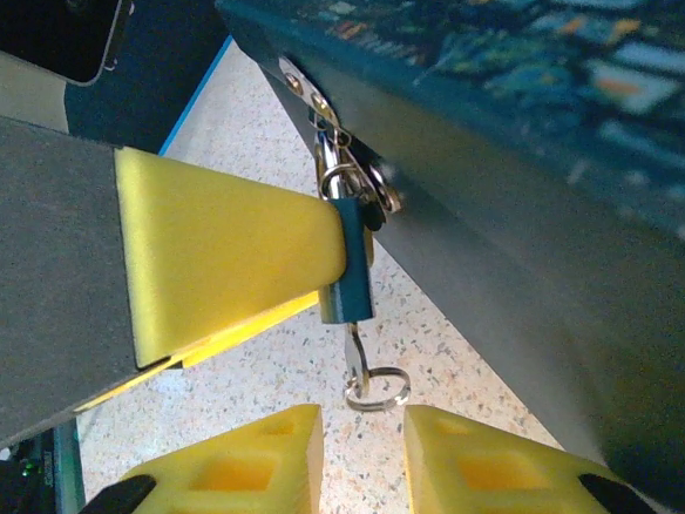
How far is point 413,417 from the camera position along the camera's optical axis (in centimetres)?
8.2

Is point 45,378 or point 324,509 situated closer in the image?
point 45,378

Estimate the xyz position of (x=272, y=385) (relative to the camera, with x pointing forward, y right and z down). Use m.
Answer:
(0.228, -0.034, 0.063)

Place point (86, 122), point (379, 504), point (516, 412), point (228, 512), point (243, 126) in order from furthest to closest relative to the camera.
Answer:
point (86, 122), point (243, 126), point (379, 504), point (516, 412), point (228, 512)

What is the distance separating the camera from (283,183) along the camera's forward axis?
0.315m

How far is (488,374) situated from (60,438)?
0.401 meters

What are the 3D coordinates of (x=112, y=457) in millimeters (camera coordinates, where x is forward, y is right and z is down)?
(324, -162, 141)

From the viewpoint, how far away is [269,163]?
0.345m

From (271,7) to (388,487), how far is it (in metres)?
0.148

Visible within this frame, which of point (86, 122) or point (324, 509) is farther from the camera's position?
point (86, 122)

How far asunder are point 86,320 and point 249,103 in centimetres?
39.9

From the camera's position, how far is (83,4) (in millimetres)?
124

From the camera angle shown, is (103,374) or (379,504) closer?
(103,374)

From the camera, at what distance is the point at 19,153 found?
76mm

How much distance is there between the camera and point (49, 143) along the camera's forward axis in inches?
2.92

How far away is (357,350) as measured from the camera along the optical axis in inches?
3.66

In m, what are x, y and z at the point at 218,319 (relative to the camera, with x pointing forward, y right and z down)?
(0.076, -0.020, 0.010)

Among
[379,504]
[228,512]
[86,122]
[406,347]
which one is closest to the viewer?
[228,512]

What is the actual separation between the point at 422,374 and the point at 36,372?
122mm

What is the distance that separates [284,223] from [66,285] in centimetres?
3.7

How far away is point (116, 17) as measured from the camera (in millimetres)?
134

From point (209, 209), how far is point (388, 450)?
0.122 meters

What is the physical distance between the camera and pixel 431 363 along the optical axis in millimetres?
166
